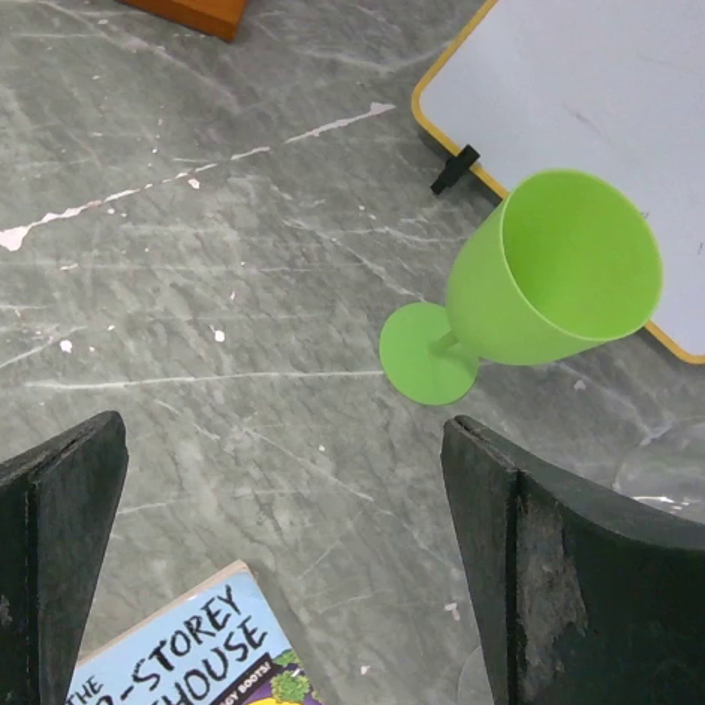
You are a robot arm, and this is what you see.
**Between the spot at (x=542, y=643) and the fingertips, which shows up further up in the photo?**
the fingertips

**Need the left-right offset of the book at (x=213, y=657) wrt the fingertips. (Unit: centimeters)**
4.7cm left

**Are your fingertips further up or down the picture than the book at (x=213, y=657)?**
up

